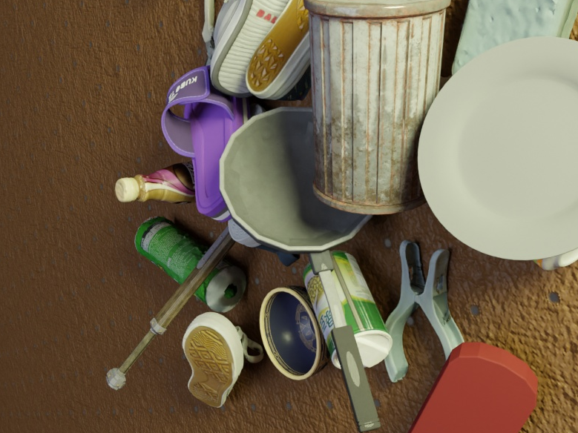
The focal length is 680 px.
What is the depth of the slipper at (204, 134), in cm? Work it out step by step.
Edge pixels: (202, 66), (226, 219)
Actual size parallel to the image plane ≈ 19.7 cm
Apparent size = √((226 - 202)² + (219 - 66)²) = 155 px
Distance from the camera = focal length × actual size / apparent size = 680 × 19.7 / 155 = 86.4 cm
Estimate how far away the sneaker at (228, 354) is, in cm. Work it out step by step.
Edge pixels: (240, 328), (188, 389)
Actual size parallel to the image plane ≈ 11.6 cm
Apparent size = √((240 - 188)² + (389 - 328)²) = 80 px
Distance from the camera = focal length × actual size / apparent size = 680 × 11.6 / 80 = 98.6 cm
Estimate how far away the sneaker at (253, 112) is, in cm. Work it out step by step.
Edge pixels: (245, 98), (283, 264)
Actual size parallel to the image plane ≈ 21.5 cm
Apparent size = √((283 - 245)² + (264 - 98)²) = 170 px
Distance from the camera = focal length × actual size / apparent size = 680 × 21.5 / 170 = 86.0 cm
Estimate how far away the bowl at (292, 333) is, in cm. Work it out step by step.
Edge pixels: (276, 287), (303, 380)
Actual size parallel to the image plane ≈ 11.9 cm
Apparent size = √((303 - 276)² + (380 - 287)²) = 97 px
Distance from the camera = focal length × actual size / apparent size = 680 × 11.9 / 97 = 83.4 cm
